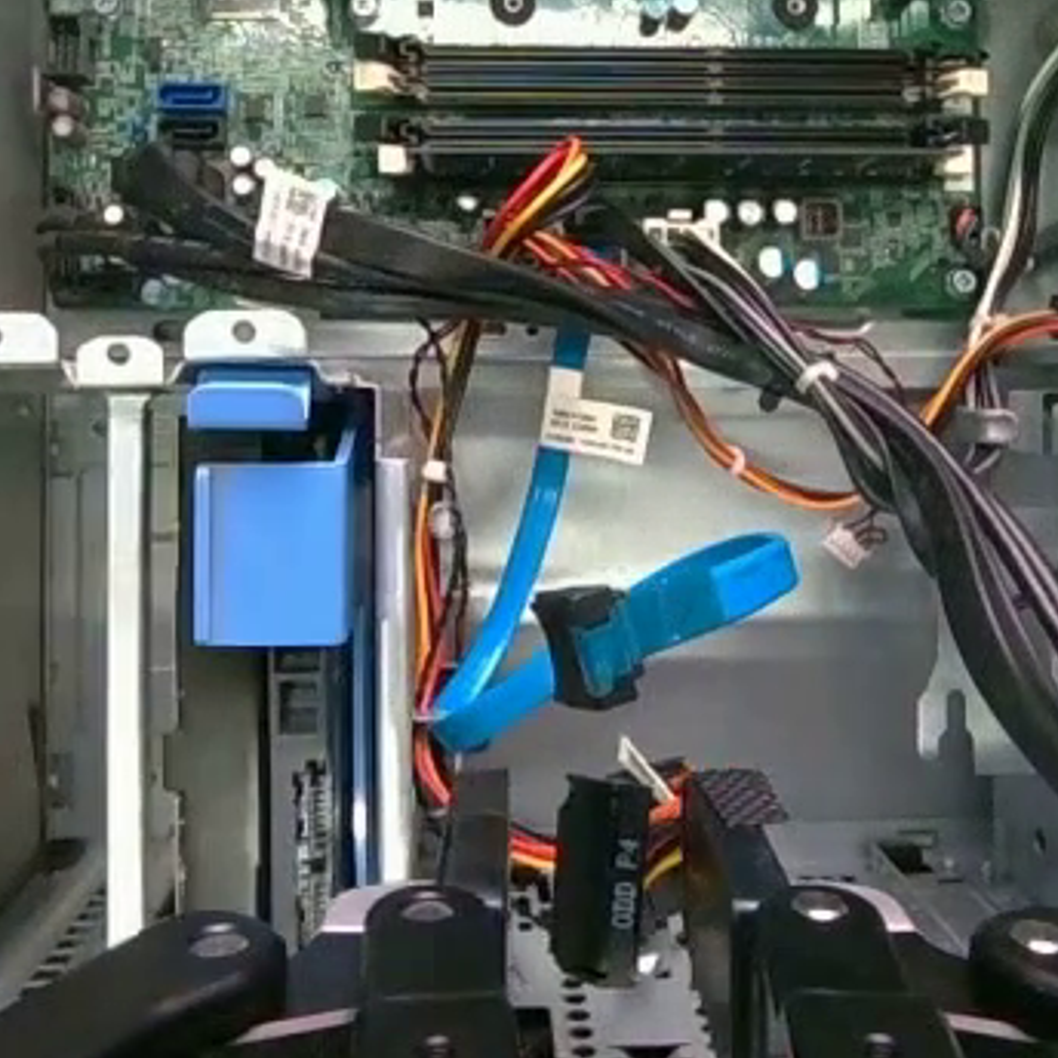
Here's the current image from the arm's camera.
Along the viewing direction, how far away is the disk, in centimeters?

About 17.5cm

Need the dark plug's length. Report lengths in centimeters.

About 2.5cm

